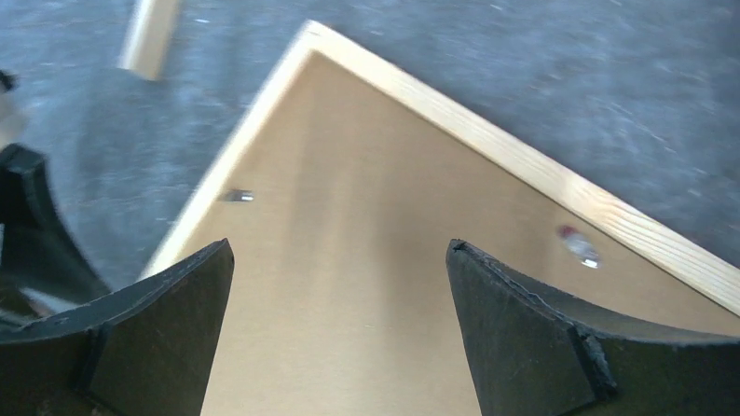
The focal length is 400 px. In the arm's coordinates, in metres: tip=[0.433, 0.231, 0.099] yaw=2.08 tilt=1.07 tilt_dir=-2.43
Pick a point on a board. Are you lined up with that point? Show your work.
Board: at (350, 165)
Spot straight below the gripper: (392, 254)
Gap right in the image: about -0.023 m
Gap up in the image: about 0.053 m
Image right, in the arm's axes = (cos(yaw), sin(yaw)) = (cos(2.08), sin(2.08)) = (-0.487, 0.873)
Image up, in the arm's axes = (-sin(yaw), cos(yaw)) = (-0.873, -0.487)
Move = gap right * image right + gap up * image up = -0.023 * (-0.487, 0.873) + 0.053 * (-0.873, -0.487) = (-0.035, -0.046) m
Goal = tip + move = (0.433, 0.231) + (-0.035, -0.046) = (0.398, 0.185) m
Distance to move = sqrt((-0.035)^2 + (-0.046)^2) = 0.058 m
Lined up (within 0.02 m)? 0.058 >= 0.02, so no
